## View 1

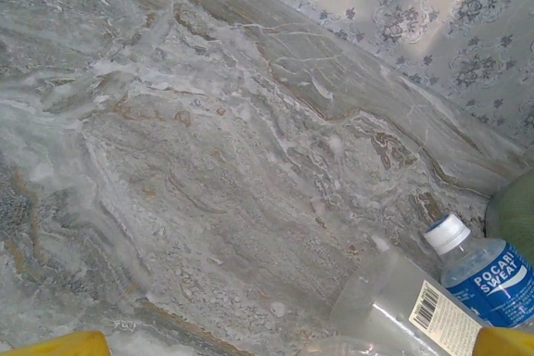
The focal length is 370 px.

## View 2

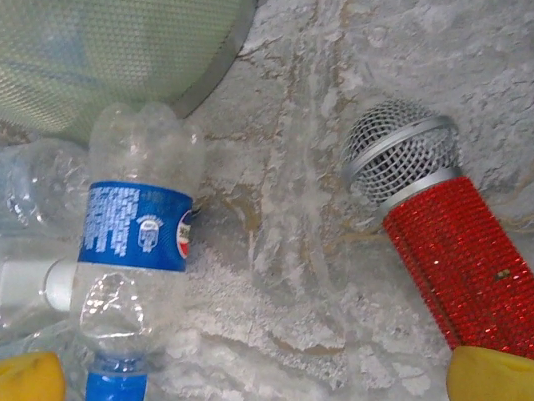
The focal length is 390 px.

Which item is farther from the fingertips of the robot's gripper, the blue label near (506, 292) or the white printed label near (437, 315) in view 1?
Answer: the blue label
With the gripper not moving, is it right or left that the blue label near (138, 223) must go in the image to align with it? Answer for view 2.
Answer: right
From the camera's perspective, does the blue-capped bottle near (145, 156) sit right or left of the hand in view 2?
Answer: left
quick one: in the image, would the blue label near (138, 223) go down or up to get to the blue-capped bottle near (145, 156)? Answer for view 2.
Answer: up
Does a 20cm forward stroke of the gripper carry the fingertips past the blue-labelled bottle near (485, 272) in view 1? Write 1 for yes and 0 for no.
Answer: 1
